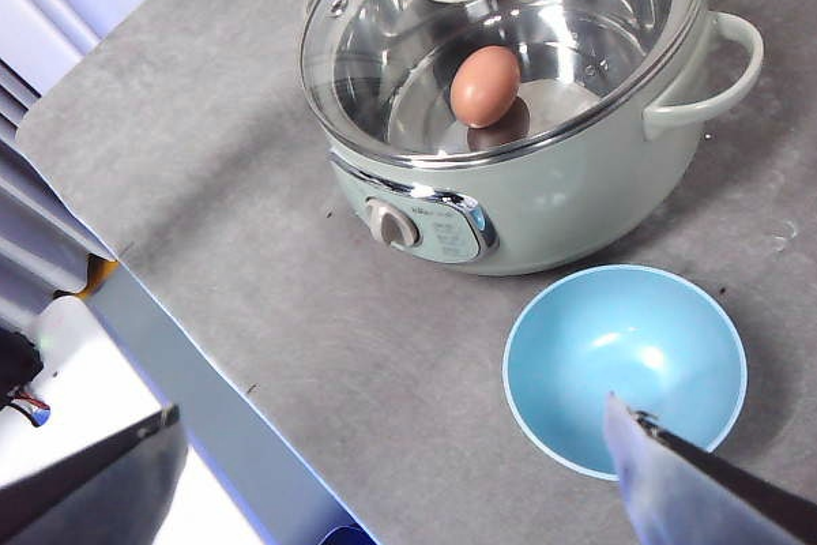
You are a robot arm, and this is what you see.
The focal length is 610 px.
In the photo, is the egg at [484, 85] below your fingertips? No.
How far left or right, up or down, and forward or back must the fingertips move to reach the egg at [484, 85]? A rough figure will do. The three-part move needed to put the fingertips on the egg at [484, 85] is 2 inches to the right, 2 inches up and 12 inches forward.
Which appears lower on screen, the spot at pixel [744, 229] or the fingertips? In the picture, the fingertips appear lower than the spot at pixel [744, 229].
